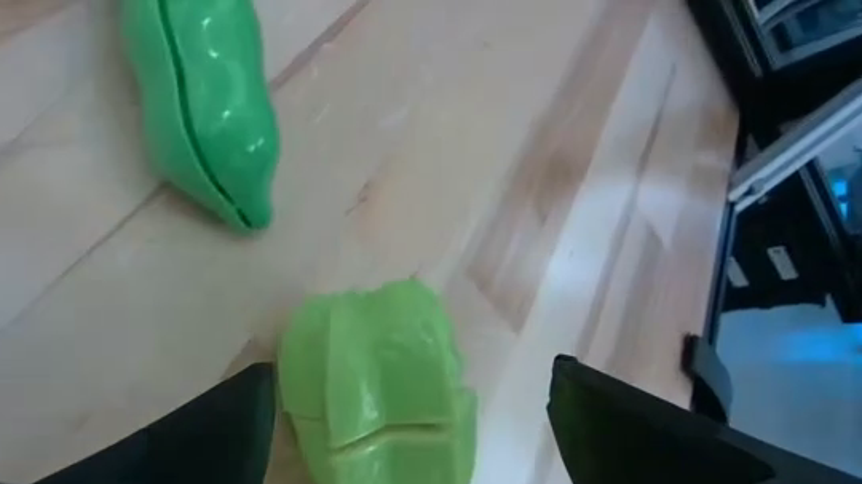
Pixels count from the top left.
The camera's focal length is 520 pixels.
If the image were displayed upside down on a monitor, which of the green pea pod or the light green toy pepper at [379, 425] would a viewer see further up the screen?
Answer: the light green toy pepper
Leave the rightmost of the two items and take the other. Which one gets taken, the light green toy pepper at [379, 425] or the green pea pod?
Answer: the green pea pod
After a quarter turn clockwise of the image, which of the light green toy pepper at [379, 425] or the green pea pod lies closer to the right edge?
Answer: the green pea pod
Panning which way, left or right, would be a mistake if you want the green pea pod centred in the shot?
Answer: right
